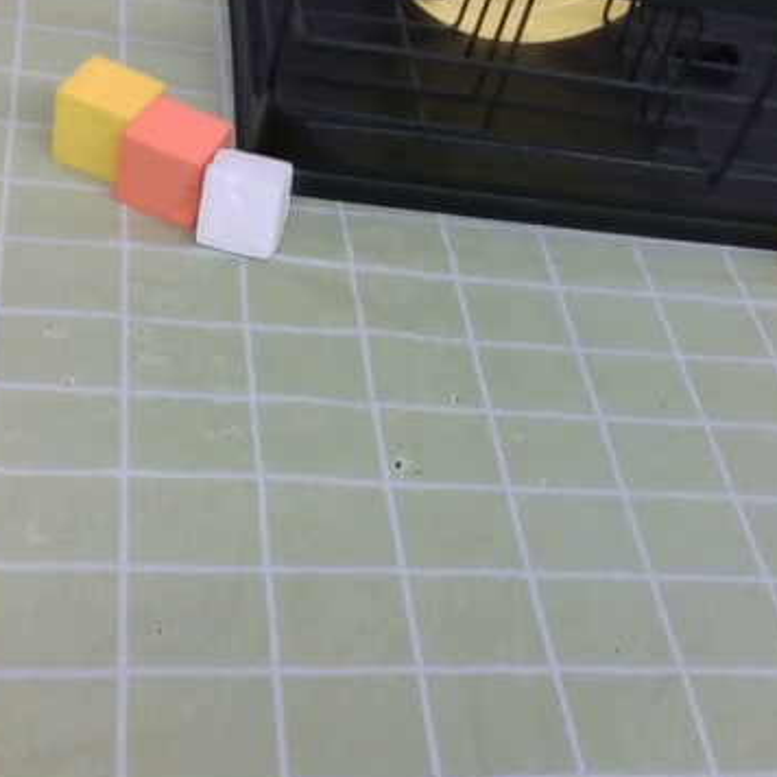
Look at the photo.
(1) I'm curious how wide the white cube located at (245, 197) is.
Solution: 3.4 centimetres.
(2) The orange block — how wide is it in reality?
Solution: 3.6 centimetres.
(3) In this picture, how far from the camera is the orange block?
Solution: 54.1 centimetres.
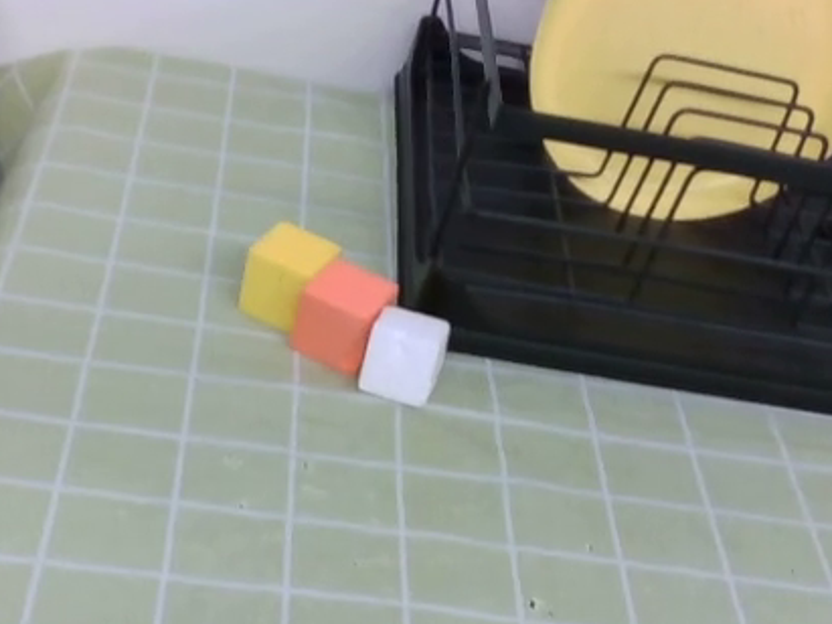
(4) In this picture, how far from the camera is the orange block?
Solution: 55.7 centimetres.
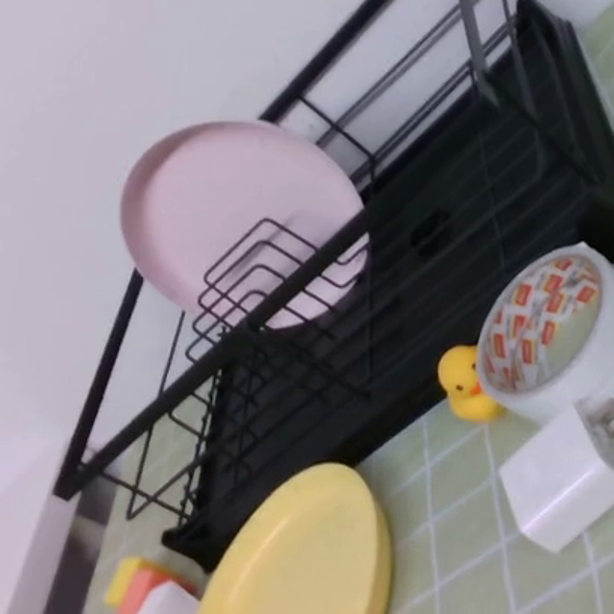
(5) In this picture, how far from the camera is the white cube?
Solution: 38.1 centimetres.
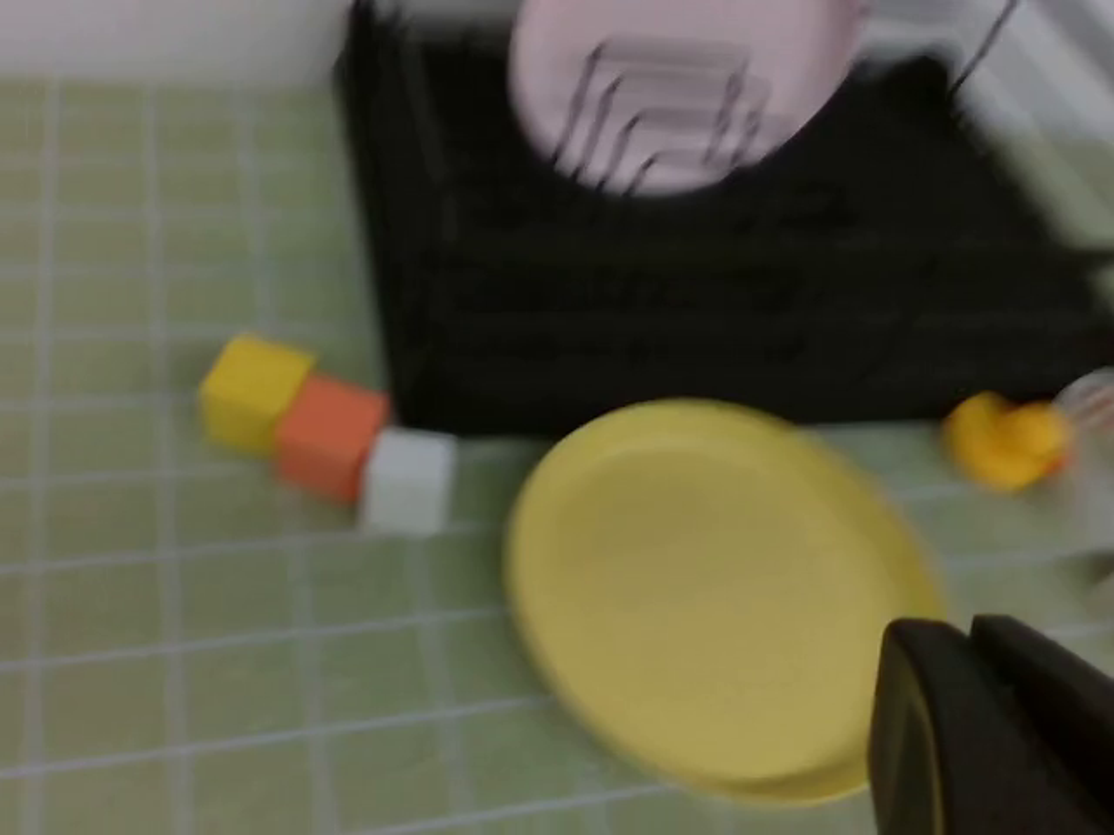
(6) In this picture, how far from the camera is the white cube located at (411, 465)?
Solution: 42.1 centimetres.
